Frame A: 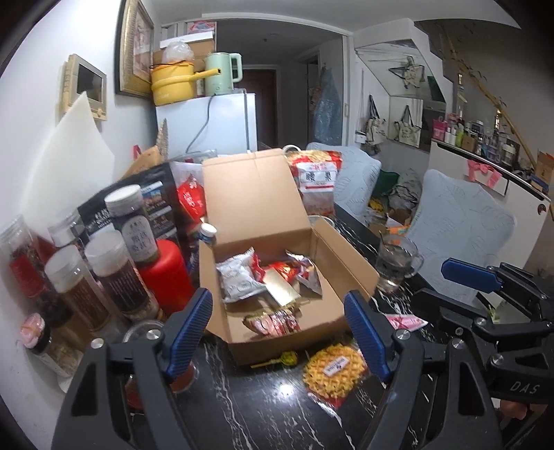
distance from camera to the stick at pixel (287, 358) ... 29.6 cm.
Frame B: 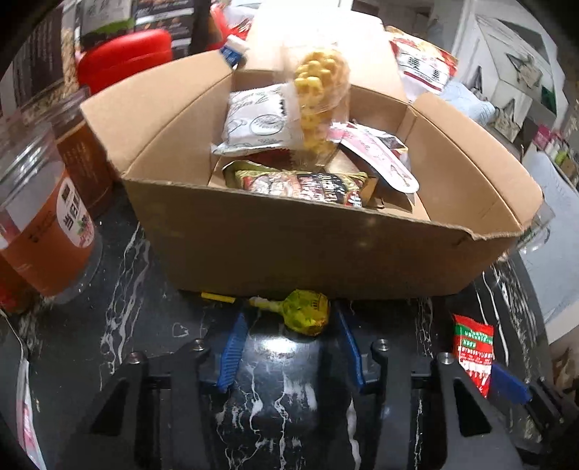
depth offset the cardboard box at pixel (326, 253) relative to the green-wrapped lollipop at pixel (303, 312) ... -2.3 cm.
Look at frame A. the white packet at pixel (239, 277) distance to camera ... 38.6 cm.
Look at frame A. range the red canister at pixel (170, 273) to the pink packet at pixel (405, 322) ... 44.6 cm.
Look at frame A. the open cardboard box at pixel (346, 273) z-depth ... 38.2 cm.
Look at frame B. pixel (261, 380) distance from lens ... 10.6 cm.
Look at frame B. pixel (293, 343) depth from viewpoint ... 12.2 cm.
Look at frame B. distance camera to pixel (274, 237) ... 8.0 cm.
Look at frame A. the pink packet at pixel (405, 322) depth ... 34.3 cm.
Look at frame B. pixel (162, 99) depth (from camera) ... 8.8 cm.
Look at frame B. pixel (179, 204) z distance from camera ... 6.9 cm.
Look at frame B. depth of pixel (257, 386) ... 10.3 cm.
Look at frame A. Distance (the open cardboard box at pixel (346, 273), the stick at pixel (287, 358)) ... 18.8 cm.
